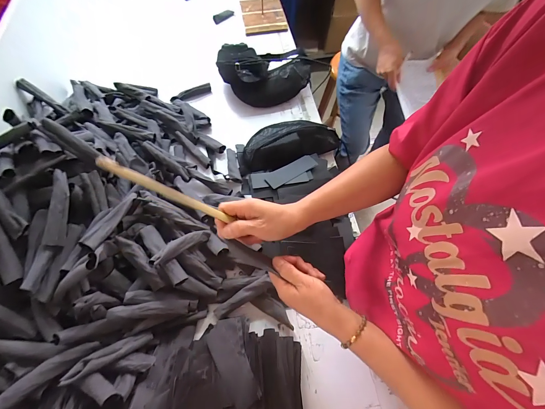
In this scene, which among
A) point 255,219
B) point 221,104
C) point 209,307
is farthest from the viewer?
point 221,104

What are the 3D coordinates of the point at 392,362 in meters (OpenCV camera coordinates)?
(0.146, 0.193, 0.330)

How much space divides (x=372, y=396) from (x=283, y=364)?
19.6 centimetres

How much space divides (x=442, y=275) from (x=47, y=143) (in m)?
0.711

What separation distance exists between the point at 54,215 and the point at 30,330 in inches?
8.56

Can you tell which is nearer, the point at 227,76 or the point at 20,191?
the point at 20,191

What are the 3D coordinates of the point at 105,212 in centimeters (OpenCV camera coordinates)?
(-37.1, 1.7, 56.3)

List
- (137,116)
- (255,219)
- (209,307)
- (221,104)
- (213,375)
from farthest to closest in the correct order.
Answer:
(221,104), (137,116), (209,307), (213,375), (255,219)

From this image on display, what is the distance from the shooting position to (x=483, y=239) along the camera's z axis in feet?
0.740

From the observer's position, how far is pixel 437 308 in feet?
0.856

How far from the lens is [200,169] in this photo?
2.486ft

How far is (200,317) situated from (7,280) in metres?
0.368

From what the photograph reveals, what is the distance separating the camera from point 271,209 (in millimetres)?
383

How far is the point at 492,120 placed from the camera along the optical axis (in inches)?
9.13

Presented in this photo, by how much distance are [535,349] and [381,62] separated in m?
0.848

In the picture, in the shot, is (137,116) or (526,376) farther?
(137,116)

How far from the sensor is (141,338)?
51.4 cm

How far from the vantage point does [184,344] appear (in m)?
0.550

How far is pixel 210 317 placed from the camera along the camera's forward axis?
60.4 cm

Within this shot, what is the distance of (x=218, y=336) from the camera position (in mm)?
555

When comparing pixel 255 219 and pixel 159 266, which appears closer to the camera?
pixel 255 219

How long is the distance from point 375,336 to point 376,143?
4.370ft

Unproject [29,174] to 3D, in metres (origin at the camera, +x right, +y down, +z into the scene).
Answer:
(-0.492, -0.060, 0.505)
